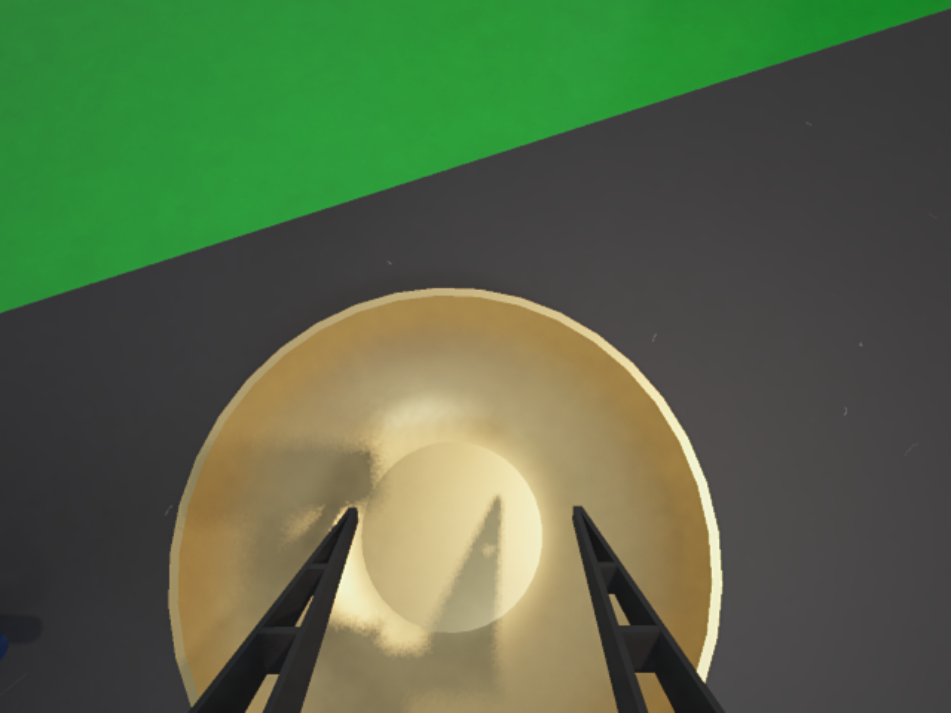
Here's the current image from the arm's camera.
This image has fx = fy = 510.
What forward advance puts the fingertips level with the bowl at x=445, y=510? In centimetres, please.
5.5 centimetres
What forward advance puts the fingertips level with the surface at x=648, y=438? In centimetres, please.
4.4 centimetres
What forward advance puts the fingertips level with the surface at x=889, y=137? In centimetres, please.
16.1 centimetres
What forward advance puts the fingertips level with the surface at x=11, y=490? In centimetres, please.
6.4 centimetres
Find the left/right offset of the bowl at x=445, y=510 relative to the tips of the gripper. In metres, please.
Left by 0.010 metres
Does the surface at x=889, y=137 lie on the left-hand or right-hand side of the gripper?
Right
